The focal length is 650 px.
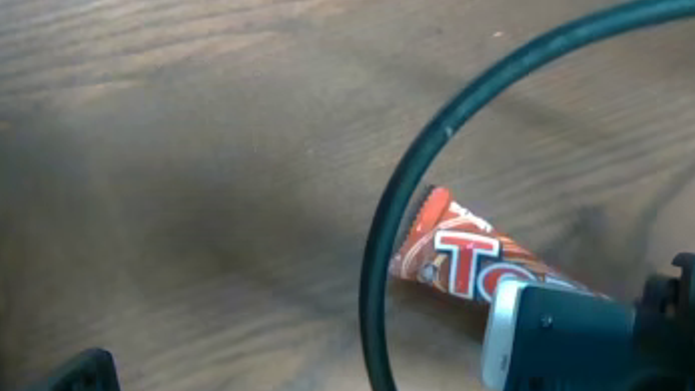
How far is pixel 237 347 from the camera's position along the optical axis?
331mm

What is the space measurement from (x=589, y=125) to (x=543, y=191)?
5.6cm

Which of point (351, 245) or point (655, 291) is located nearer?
point (655, 291)

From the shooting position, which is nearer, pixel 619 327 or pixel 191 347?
pixel 619 327

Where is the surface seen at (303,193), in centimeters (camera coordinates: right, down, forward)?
(-2.3, -0.2, 36.3)

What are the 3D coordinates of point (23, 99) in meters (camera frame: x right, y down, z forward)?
(-0.183, -0.055, 0.382)

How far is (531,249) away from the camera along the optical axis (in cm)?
35.4

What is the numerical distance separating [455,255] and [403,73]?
5.09 inches

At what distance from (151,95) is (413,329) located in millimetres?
200

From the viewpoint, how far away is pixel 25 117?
0.378m

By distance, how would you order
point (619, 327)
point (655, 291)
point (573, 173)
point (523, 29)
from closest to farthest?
1. point (619, 327)
2. point (655, 291)
3. point (573, 173)
4. point (523, 29)

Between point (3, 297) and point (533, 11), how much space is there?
1.142 feet

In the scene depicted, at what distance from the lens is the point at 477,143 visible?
0.377m

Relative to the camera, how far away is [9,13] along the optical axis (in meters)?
0.405

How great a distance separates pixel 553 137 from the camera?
1.249 feet

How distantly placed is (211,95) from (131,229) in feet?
0.293

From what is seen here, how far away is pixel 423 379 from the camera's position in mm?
327

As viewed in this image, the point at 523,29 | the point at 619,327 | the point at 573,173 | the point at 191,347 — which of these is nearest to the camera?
the point at 619,327

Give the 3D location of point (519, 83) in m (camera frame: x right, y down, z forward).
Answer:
(0.108, -0.070, 0.394)

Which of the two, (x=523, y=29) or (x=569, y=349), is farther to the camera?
(x=523, y=29)

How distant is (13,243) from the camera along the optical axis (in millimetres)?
349

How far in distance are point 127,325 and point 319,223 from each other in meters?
0.108

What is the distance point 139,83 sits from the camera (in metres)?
0.387
